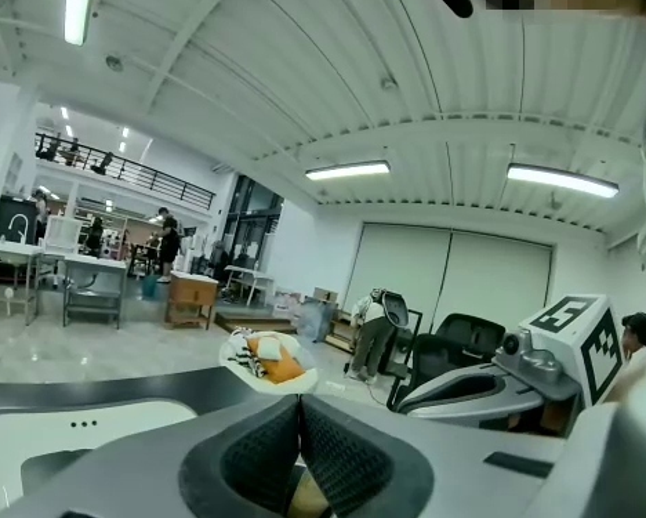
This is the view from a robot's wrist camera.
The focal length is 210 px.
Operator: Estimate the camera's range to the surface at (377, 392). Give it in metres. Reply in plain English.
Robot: The z-distance from the camera to the surface at (377, 392) is 2.35 m.
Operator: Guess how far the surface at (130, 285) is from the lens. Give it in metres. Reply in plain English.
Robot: From where the picture was taken, the surface at (130, 285) is about 2.84 m away.
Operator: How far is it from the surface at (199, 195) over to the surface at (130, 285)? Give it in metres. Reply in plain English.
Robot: The segment joining the surface at (199, 195) and the surface at (130, 285) has a length of 3.64 m.
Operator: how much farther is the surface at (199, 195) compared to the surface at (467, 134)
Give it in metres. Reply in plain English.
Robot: The depth gap between the surface at (467, 134) and the farther surface at (199, 195) is 3.74 m.
